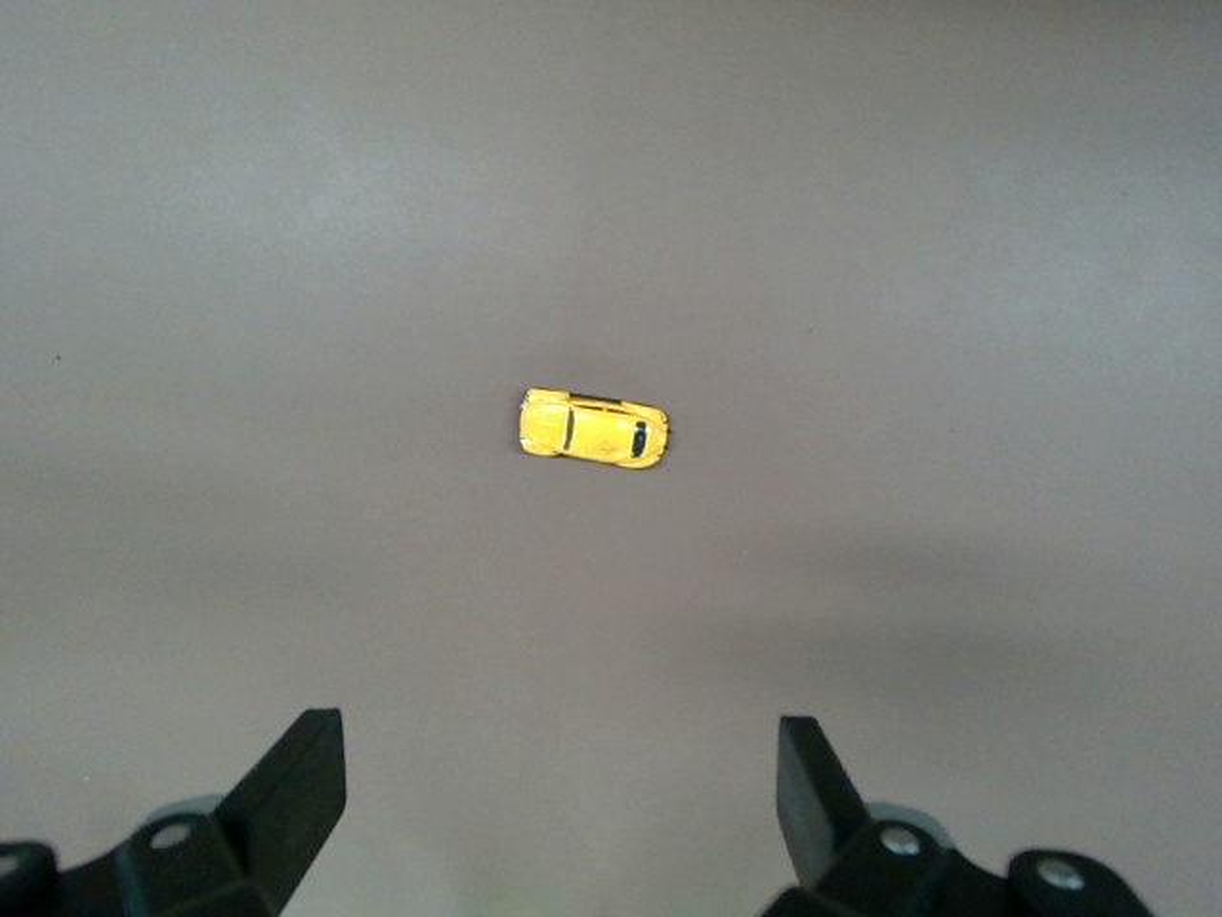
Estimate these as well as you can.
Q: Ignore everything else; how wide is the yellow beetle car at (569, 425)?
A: Approx. 4.4 cm.
